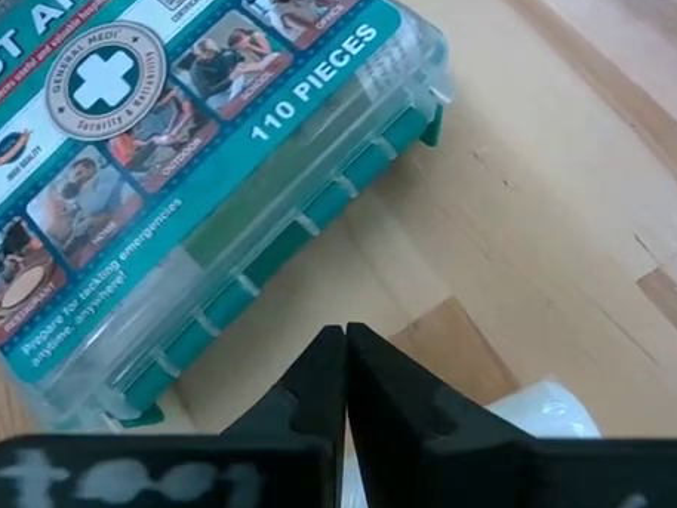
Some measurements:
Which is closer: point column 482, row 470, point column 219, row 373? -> point column 482, row 470
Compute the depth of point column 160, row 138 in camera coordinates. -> 0.12 m
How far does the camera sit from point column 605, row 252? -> 0.15 m
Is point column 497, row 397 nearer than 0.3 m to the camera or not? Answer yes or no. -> yes
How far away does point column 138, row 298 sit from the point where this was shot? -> 0.11 m
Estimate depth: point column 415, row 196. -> 0.16 m
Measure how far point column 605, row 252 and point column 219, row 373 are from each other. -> 0.12 m
